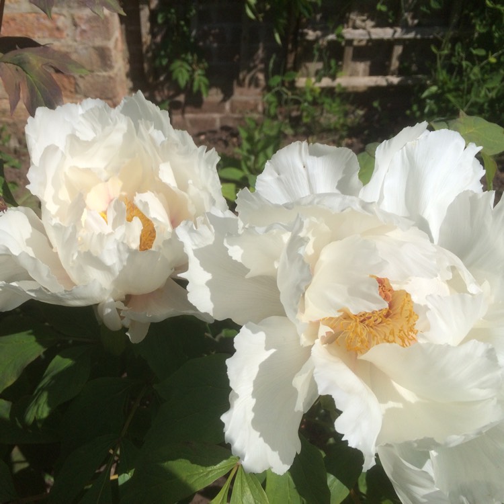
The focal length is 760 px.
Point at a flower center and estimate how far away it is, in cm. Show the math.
Pixel: (375, 322)
Edge pixels: (322, 339), (414, 310)
Span in pixels = sqrt((414 - 322)^2 + (339 - 310)^2) = 96 px
True span: about 5.5 cm
Depth = focal length * true span / span in pixels = 760 * 5.5 / 96 = 43.5 cm
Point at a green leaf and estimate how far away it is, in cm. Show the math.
Pixel: (192, 403)
Edge pixels: (148, 450), (224, 355)
Span in pixels = sqrt((224 - 148)^2 + (450 - 355)^2) = 122 px
True span: about 7.1 cm
Depth = focal length * true span / span in pixels = 760 * 7.1 / 122 = 44.2 cm
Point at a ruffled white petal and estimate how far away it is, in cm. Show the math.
Pixel: (267, 395)
Edge pixels: (262, 470), (273, 317)
Span in pixels = sqrt((273 - 262)^2 + (470 - 317)^2) = 153 px
True span: about 8.2 cm
Depth = focal length * true span / span in pixels = 760 * 8.2 / 153 = 40.7 cm
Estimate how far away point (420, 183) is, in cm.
43.1
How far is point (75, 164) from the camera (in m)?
0.457
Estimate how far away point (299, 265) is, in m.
0.400
